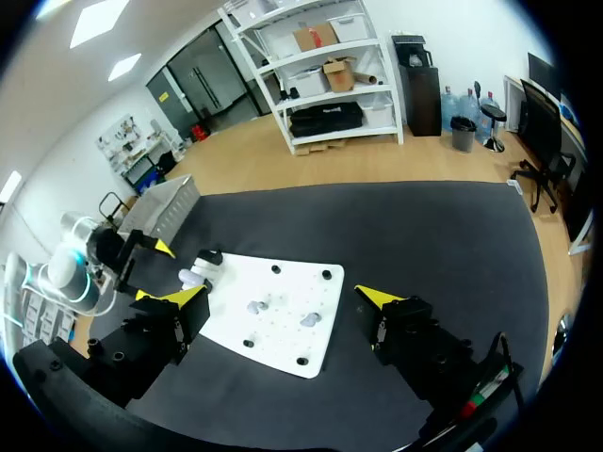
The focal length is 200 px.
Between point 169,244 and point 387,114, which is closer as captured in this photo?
point 169,244

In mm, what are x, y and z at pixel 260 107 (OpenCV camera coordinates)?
(-550, -2217, 3473)

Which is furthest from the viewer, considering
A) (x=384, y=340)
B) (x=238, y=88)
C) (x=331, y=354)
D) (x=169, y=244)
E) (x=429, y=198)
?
(x=238, y=88)

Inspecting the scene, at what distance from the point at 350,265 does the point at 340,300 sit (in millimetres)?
55

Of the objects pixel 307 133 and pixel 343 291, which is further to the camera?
pixel 307 133

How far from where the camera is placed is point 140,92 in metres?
3.085

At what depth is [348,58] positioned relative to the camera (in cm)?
122.3

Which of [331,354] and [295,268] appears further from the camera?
[295,268]

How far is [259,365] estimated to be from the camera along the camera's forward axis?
8.48 inches

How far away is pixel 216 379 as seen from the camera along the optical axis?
213mm

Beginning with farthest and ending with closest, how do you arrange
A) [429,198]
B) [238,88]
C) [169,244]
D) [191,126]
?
[191,126] > [238,88] > [169,244] > [429,198]

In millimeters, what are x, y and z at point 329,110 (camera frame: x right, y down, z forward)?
(415, -1114, 1785)

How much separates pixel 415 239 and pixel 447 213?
0.082m

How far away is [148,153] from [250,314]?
4780 mm

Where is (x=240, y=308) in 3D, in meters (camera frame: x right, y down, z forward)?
(-0.074, 0.137, 0.282)

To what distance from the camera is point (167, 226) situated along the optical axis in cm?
48.0

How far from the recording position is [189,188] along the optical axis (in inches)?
21.85

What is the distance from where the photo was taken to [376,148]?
5.543ft

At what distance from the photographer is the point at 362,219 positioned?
31.6 centimetres

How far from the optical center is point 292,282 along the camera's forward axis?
0.284 meters

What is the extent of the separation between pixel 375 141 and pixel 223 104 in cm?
342.5

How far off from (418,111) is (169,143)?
492.3 cm

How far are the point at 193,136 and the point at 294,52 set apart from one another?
12.760 feet
